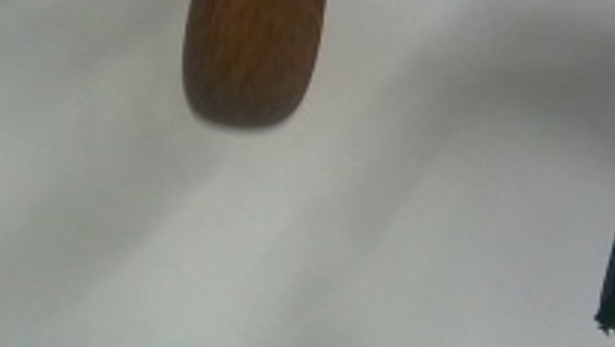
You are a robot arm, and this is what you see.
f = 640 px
From where the picture was taken, the surface at (342, 201) is about 8.7 inches away.
The surface at (322, 166) sits 9.0 inches from the camera.
Going straight from the surface at (345, 236) to the surface at (392, 207) covers 0.9 inches.
Relative to the camera, the surface at (392, 207) sits at a depth of 8.9 inches.
distance from the surface at (384, 269) to the surface at (322, 166) is roughly 1.7 inches
Depth comparison of the surface at (384, 269) and the surface at (587, 36): the farther is the surface at (587, 36).
Measured from the camera, the surface at (22, 1) is 9.2 inches away.
The distance of the surface at (22, 1) from the surface at (587, 36) is about 10.7 inches.
